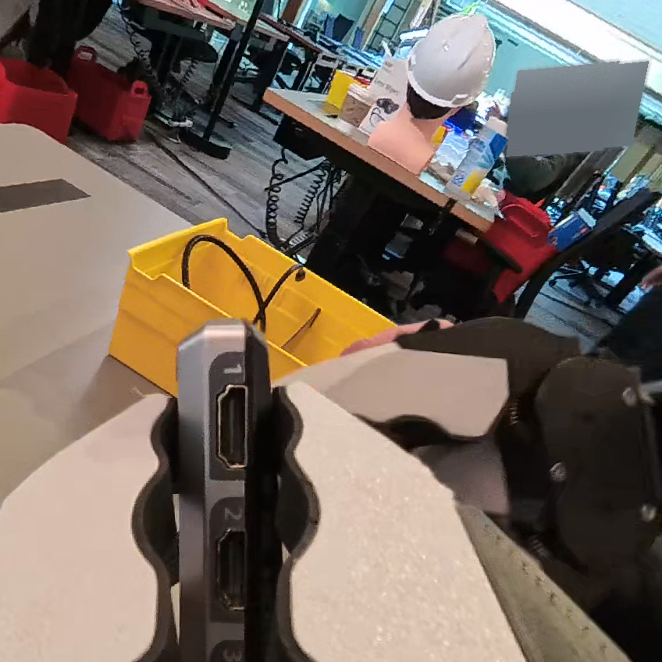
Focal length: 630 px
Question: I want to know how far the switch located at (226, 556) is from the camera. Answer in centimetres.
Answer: 10.8 centimetres

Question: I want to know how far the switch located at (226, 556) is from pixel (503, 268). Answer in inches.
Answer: 93.9 inches

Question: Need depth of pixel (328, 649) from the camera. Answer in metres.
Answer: 0.067 metres

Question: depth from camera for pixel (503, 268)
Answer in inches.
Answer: 94.9 inches

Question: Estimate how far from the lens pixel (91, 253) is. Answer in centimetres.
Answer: 71.6 centimetres

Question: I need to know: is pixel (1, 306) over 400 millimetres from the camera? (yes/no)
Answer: yes

